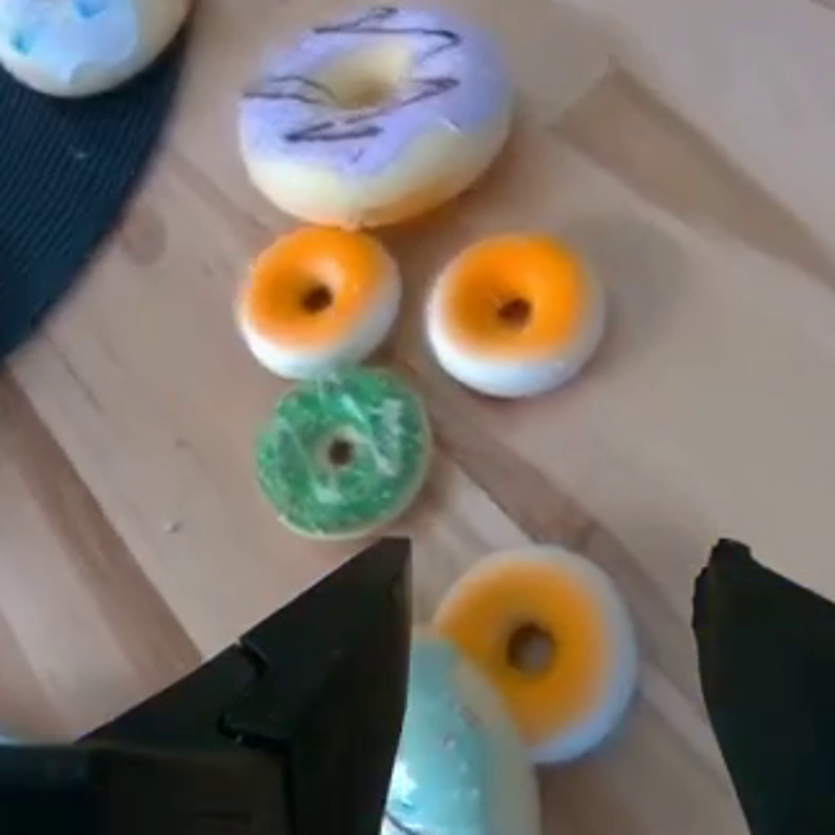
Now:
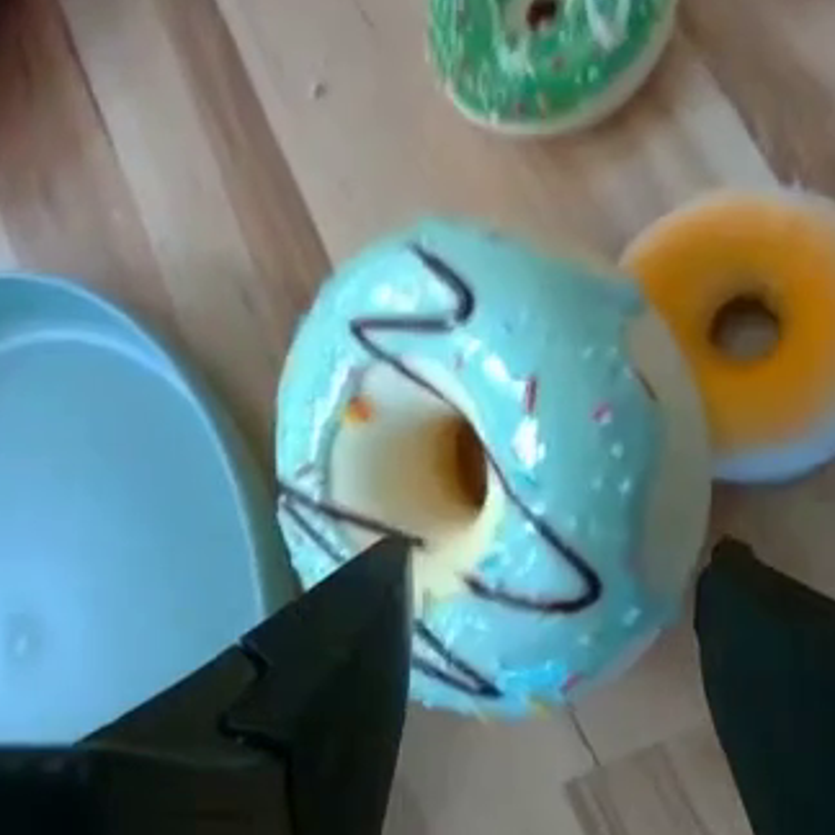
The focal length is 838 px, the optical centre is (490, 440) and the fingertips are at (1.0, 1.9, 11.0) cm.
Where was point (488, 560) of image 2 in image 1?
out of view
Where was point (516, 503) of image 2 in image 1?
[401, 828]
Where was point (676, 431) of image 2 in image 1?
[499, 740]
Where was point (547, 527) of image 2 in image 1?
out of view
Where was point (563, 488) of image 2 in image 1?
[432, 805]
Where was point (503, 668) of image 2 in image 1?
out of view
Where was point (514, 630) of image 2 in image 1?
out of view
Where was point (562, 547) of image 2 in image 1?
out of view
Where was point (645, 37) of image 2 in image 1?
[415, 464]
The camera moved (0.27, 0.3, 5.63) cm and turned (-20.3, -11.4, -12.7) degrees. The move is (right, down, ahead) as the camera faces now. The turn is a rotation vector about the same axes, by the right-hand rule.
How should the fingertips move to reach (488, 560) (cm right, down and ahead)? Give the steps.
Same point in image 1: out of view, so can't triangulate
Depth ~ 11.7 cm
Right of the camera = (x - centre x) * depth / focal length = (488 - 490) * 11.7 / 838 = 0.0 cm
Down from the camera = (y - centre y) * depth / focal length = (560 - 440) * 11.7 / 838 = 1.7 cm
Offset = (right, down, depth) - fingertips = (0.0, 1.7, 11.7) - (1.0, 1.9, 11.0) = (-1.0, -0.2, 0.7) cm
Between the fingers? maybe
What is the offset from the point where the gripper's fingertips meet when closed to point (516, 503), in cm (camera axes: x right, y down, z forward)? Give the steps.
Same point in image 1: (401, 828)
Lens distortion: small
Corrected for the turn = (401, 828) rotated by (20.3, 11.4, 12.7) degrees = (525, 498)
Parallax in x = 525 - 516 = 9 px, too small to triangulate
Depth ~ 11.4 cm
Right of the camera = (x - centre x) * depth / focal length = (516 - 490) * 11.4 / 838 = 0.4 cm
Down from the camera = (y - centre y) * depth / focal length = (503 - 440) * 11.4 / 838 = 0.9 cm
Offset = (right, down, depth) - fingertips = (0.4, 0.9, 11.4) - (1.0, 1.9, 11.0) = (-0.6, -1.0, 0.4) cm
Between the fingers? maybe
